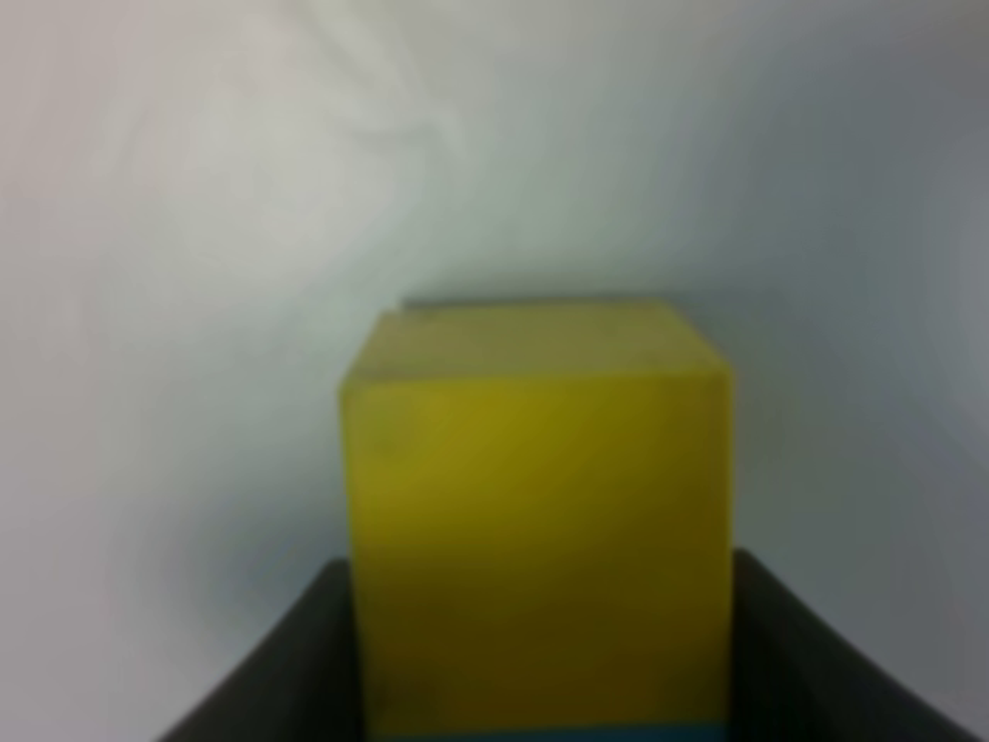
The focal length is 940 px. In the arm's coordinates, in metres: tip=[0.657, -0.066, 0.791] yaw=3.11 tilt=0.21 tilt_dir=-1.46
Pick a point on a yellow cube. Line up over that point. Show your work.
Yellow cube: at (540, 512)
Going straight down, the gripper lands at: (517, 606)
Offset right in the image ≈ 0.002 m
Offset up in the image ≈ 0.017 m
Image right, in the arm's axes = (cos(yaw), sin(yaw)) = (cos(3.11), sin(3.11)) = (-1.000, 0.032)
Image up, in the arm's axes = (-sin(yaw), cos(yaw)) = (-0.032, -1.000)
Move = offset right × image right + offset up × image up = 0.002 × (-1.000, 0.032) + 0.017 × (-0.032, -1.000) = (-0.003, -0.017) m
Target = tip + move = (0.657, -0.066) + (-0.003, -0.017) = (0.654, -0.083) m
Distance to move = √((-0.003)² + (-0.017)²) = 0.017 m
Lined up before moving (within 0.02 m)? 0.017 < 0.02, so yes
